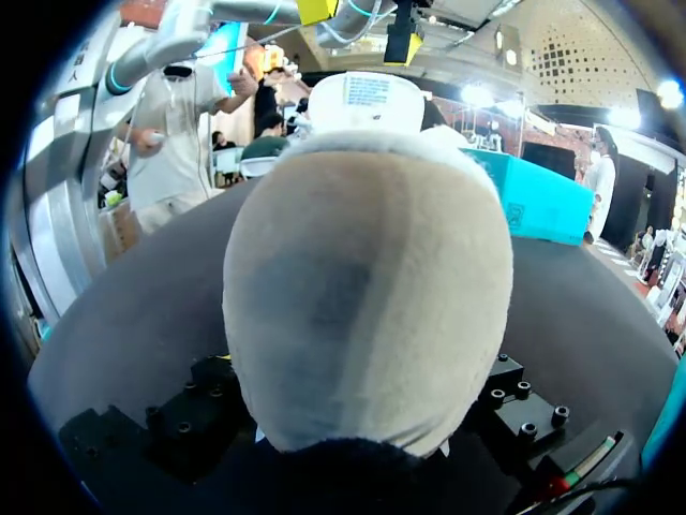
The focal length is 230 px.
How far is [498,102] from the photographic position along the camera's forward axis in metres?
3.397

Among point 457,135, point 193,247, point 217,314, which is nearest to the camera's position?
point 217,314

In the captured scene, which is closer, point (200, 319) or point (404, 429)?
point (404, 429)

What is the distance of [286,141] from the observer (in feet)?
5.127

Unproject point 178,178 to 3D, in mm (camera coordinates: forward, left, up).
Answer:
(605, 677, 321)

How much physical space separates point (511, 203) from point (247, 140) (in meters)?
4.407

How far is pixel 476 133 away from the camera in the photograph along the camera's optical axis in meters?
3.816

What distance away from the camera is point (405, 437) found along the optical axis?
0.147 feet

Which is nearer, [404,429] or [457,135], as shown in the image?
[404,429]

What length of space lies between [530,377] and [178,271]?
1.150 ft

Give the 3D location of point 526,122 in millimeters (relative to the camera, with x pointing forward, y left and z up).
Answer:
(3260, -3809, 3184)

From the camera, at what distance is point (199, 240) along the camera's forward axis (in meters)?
0.274

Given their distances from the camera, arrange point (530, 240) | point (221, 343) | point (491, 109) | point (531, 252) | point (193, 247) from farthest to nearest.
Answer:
1. point (491, 109)
2. point (530, 240)
3. point (531, 252)
4. point (193, 247)
5. point (221, 343)

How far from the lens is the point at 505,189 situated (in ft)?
0.986

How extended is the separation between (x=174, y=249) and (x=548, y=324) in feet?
1.526

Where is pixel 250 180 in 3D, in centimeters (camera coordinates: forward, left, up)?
(70.8, 38.8, 29.9)

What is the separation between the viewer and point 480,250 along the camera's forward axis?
4.4 centimetres

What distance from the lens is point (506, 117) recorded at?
3397 millimetres

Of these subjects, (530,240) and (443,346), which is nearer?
(443,346)

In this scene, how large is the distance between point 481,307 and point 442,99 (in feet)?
19.329

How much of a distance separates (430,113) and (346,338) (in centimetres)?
138.3

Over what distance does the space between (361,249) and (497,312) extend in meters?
0.037

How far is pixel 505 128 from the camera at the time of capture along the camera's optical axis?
347.6 centimetres
